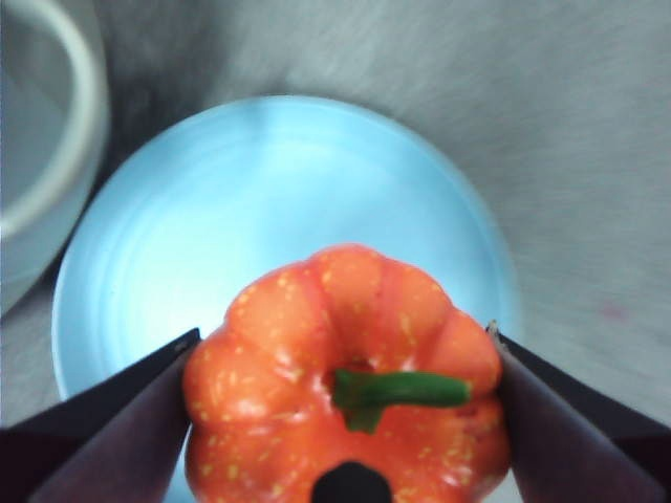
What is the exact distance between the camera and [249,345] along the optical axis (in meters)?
0.098

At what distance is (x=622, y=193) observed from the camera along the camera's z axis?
26.1 cm

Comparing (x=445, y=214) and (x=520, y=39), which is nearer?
(x=445, y=214)

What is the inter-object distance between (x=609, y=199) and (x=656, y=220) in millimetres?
30

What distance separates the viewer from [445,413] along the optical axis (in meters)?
0.098

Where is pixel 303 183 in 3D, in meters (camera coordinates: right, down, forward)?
(-0.020, -0.033, 0.235)

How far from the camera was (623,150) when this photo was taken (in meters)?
0.262

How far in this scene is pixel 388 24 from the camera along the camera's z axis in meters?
0.248

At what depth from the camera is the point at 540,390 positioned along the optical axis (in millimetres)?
100

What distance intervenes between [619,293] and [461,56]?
0.154 m

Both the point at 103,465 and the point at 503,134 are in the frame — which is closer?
the point at 103,465

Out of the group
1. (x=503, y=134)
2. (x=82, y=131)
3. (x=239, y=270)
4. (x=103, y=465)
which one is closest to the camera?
(x=103, y=465)

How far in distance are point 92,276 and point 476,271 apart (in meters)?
0.179

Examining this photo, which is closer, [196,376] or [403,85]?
[196,376]

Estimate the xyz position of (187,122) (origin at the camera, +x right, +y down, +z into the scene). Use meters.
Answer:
(-0.068, -0.056, 0.206)

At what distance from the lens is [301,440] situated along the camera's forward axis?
0.297 ft

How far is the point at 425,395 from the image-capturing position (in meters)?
0.084

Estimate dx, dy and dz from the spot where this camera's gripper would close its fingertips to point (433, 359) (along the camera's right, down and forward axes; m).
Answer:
(0.019, -0.002, -0.033)

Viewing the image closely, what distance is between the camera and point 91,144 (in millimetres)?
113

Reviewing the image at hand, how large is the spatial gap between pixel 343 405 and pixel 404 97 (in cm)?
19.4

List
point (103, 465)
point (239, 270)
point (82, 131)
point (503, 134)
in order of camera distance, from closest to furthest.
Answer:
point (103, 465) < point (82, 131) < point (239, 270) < point (503, 134)

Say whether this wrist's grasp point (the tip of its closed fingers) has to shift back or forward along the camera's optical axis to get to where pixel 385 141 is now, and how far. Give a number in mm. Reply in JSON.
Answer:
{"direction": "forward", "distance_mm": 91}

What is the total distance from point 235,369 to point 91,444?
2.7 centimetres

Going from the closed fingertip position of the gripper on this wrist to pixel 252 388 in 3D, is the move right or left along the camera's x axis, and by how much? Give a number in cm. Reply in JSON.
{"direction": "left", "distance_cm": 1.8}

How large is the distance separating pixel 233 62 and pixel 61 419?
0.198 metres

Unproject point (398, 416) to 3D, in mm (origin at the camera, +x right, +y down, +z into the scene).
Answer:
(11, 34, 95)

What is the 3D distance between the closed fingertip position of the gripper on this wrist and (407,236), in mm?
115
